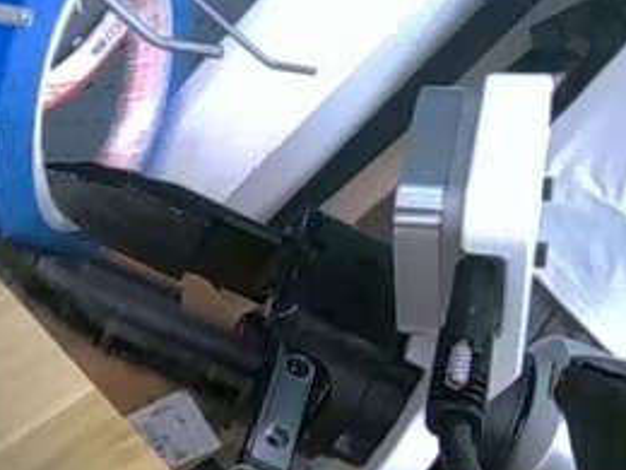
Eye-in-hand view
> Estimate how far from the lens the spot at (121,348) is.
Depth: 226 millimeters.
> Does the camera see the spot at (160,261) from a shorter distance than the spot at (8,174)? True or false?
False.
> The spot at (408,449): more than 410 millimeters from the lens or not? True or false?
False.
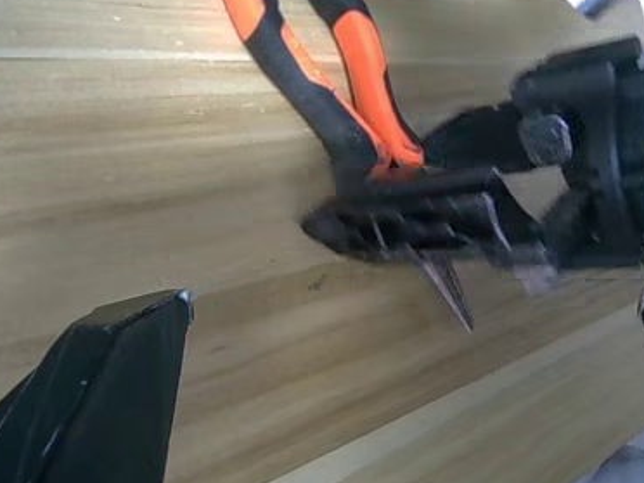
> Estimate how far from the lens the spot at (560,153) is.
Depth: 177 millimeters.
> Does the camera see the spot at (482,416) from a shorter distance than the spot at (573,97)? True or false?
False.
> The spot at (116,54): more than 100 millimeters from the lens or not? True or false?
True.
